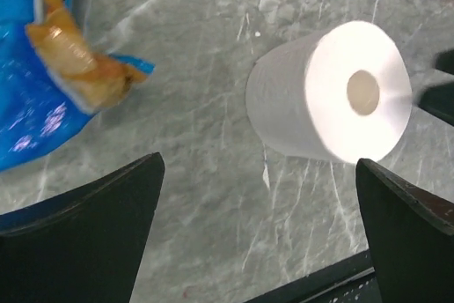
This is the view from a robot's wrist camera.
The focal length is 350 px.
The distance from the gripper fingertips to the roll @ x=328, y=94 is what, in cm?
11.7
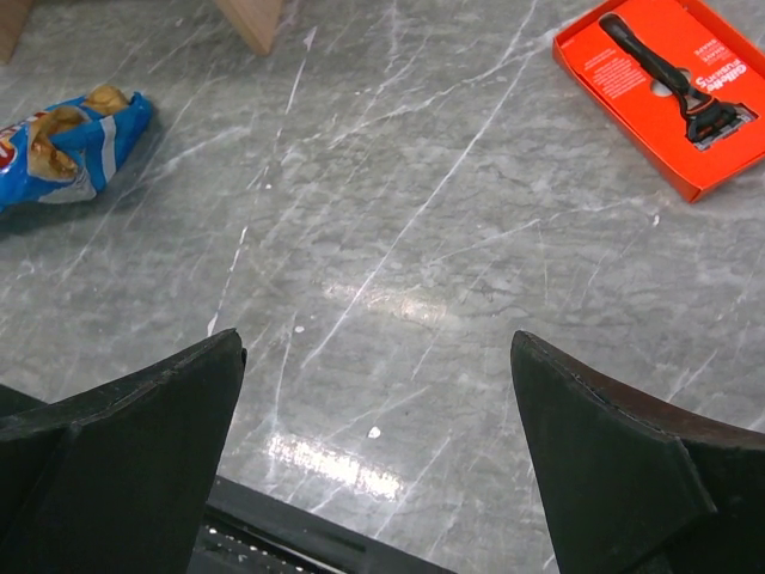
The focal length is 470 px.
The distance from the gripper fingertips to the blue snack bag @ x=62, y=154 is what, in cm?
38.0
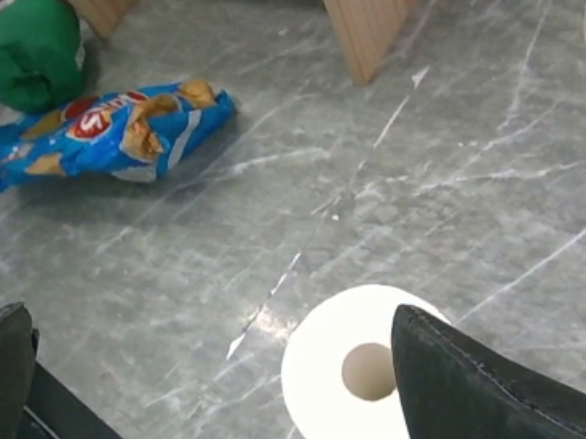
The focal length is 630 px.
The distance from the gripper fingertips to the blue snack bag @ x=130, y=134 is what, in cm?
41.9
